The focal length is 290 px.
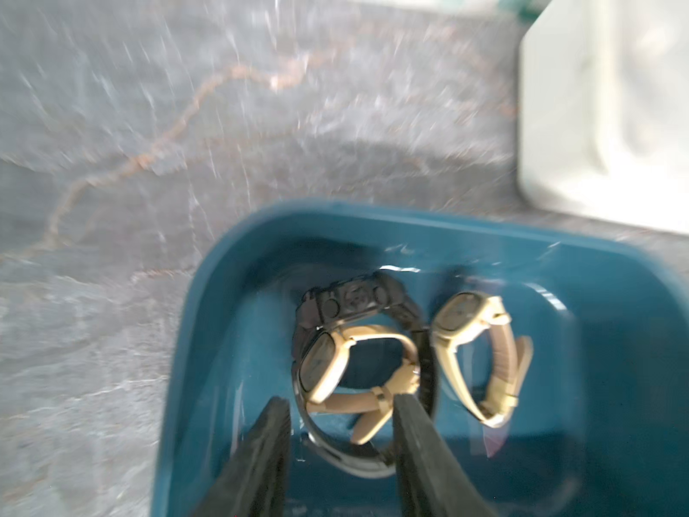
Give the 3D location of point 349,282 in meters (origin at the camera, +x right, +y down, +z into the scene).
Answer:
(0.002, 0.010, 0.136)

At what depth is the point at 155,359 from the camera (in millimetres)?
164

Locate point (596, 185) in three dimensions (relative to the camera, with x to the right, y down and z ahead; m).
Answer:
(0.143, -0.039, 0.166)

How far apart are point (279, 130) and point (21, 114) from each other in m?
0.151

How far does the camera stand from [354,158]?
19.9 centimetres

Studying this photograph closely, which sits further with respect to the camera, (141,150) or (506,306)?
(506,306)

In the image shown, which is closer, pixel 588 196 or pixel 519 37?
pixel 588 196

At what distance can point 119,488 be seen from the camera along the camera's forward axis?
0.506 feet

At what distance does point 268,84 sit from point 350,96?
0.058 meters

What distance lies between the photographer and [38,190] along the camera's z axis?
6.38 inches

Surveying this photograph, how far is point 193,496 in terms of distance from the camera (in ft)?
0.379

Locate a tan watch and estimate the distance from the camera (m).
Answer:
(322, 366), 0.143 m

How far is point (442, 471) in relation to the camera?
0.066 meters

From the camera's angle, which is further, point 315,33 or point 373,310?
point 315,33

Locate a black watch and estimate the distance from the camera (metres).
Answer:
[354,299], 0.134 metres

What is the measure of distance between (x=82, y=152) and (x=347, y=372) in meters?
0.203

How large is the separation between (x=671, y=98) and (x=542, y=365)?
0.153 meters

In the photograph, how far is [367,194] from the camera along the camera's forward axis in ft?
0.648

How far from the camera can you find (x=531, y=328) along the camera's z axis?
0.202 meters
